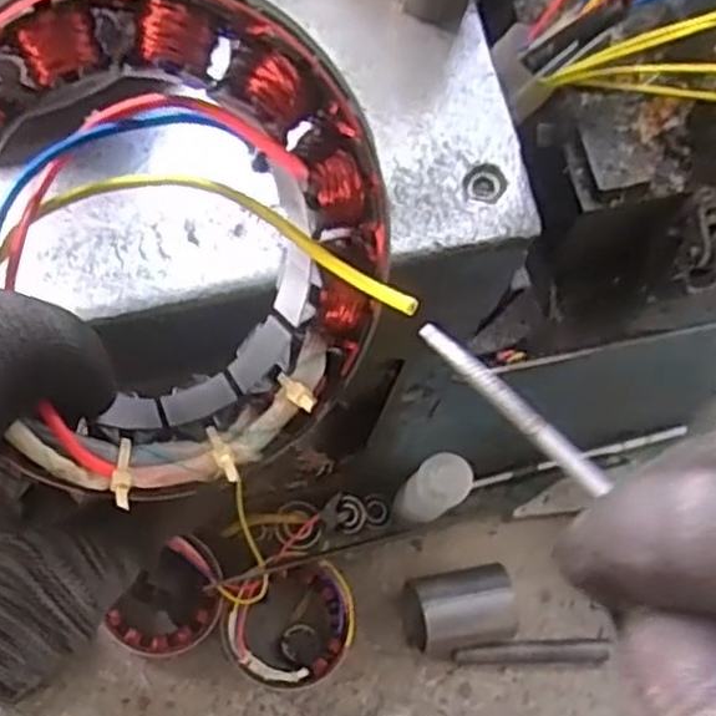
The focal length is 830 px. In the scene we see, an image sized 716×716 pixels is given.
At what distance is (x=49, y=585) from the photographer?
0.619ft

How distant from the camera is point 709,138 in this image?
0.551m

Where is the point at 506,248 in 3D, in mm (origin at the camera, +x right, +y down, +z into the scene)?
(66, -47, 432)

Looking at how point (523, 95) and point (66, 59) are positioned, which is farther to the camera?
point (523, 95)

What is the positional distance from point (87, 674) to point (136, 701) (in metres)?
0.052

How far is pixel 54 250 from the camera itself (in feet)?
1.281

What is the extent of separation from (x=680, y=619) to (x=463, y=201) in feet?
1.042

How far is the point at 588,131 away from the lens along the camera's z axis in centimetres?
56.1

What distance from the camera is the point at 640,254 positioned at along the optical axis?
0.594 metres

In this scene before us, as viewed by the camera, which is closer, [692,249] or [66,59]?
[66,59]

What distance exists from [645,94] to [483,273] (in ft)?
0.623

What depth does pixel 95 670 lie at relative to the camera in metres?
0.704

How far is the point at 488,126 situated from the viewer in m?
0.447

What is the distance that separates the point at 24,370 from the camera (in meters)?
0.166

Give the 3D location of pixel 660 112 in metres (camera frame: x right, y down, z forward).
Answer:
(0.171, -0.135, 0.568)

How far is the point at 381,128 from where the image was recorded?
441 millimetres

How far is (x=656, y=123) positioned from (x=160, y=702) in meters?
0.582

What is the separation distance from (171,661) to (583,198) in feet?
1.659

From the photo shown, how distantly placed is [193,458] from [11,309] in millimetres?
58

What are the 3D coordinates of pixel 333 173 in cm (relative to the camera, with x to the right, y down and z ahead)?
(-0.8, -4.0, 20.3)
